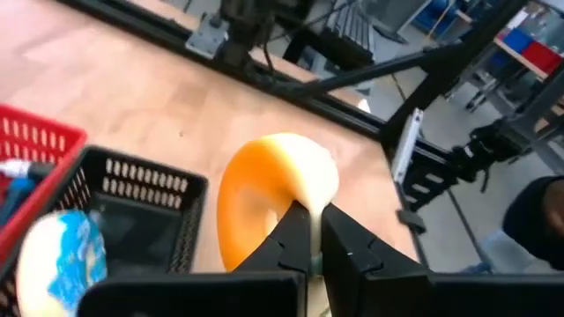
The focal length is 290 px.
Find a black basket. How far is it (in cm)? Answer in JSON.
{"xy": [145, 195], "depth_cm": 28.6}
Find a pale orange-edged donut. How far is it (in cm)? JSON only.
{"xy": [280, 171], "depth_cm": 10.7}
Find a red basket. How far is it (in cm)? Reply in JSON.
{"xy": [38, 140], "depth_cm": 25.5}
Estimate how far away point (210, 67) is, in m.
0.514
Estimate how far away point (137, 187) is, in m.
0.280
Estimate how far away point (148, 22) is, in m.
0.503
